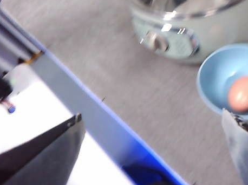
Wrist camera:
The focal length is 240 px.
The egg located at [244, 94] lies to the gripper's right.
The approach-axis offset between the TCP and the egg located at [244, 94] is 7.9 inches.
